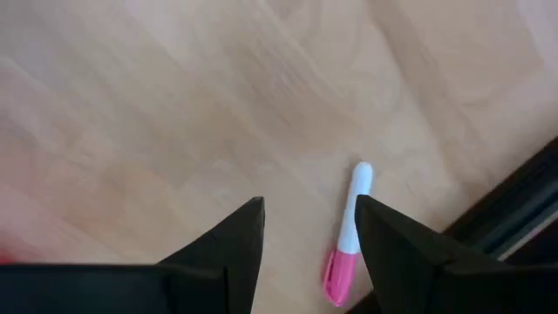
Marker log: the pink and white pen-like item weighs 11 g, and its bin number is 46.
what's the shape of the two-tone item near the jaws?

long and thin, like a stick

Operator here: in the gripper camera, should I jog up or down to aim at the pink cap located at (341, 277)?

down

Determine the axial distance between the fingertips and the pink cap located at (341, 277). I need it in meters. Just the number.

0.040

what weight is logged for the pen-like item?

11 g

State the lateral offset of the pink cap located at (341, 277) with respect to the gripper tips. I need it in meters. Just the number. Positive means left.

-0.027

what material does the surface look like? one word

wood

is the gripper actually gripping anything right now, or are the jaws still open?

Nothing gripped, jaws open

